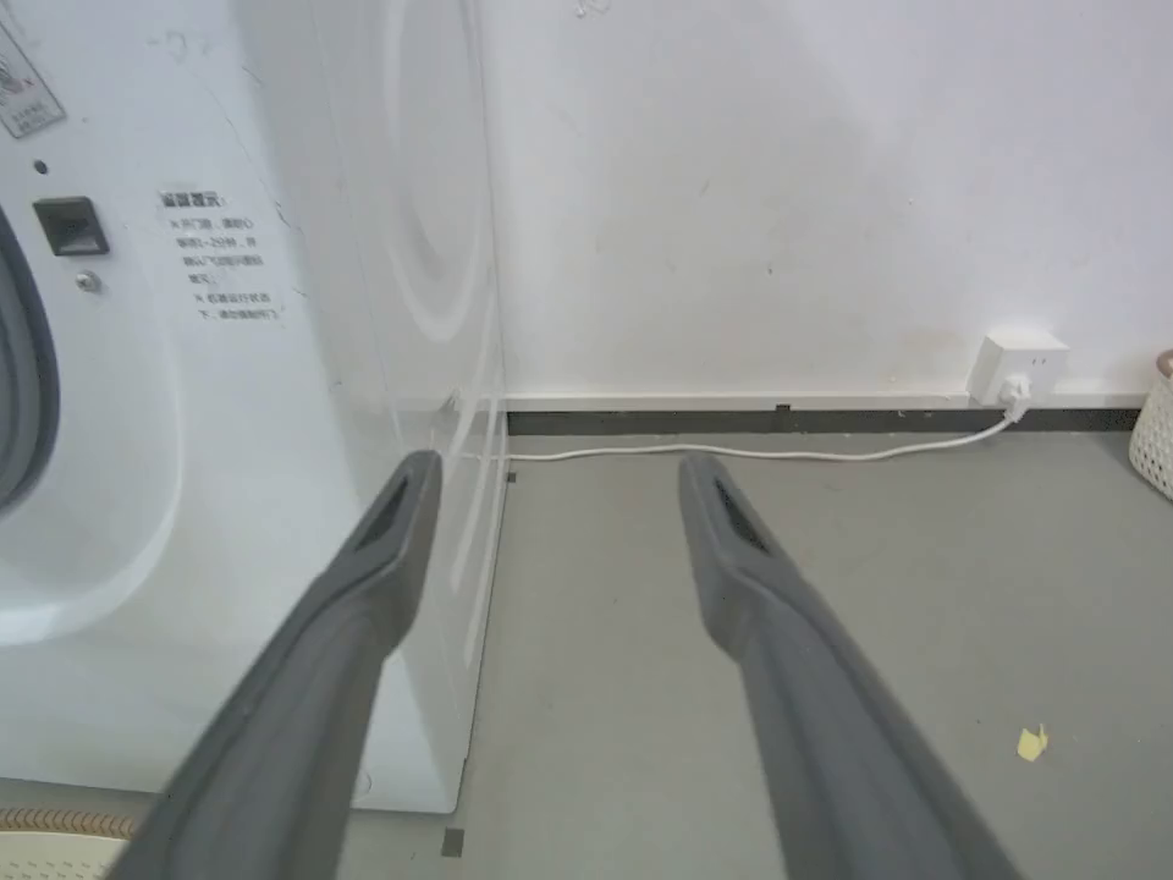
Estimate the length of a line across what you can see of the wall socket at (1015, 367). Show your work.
True span: about 11.5 cm
Opposite edges: (974, 367), (1064, 367)
Span in the image = 1064 - 974 = 90 px
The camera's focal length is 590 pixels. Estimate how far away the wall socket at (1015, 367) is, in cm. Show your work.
Distance = focal length * true span / span in the image = 590 * 11.5 / 90 = 75.4 cm
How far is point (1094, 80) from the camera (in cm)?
61.8
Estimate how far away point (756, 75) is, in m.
0.632
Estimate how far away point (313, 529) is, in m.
0.284
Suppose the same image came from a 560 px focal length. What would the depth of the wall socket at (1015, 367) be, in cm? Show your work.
Distance = focal length * true span / span in the image = 560 * 11.5 / 90 = 71.6 cm
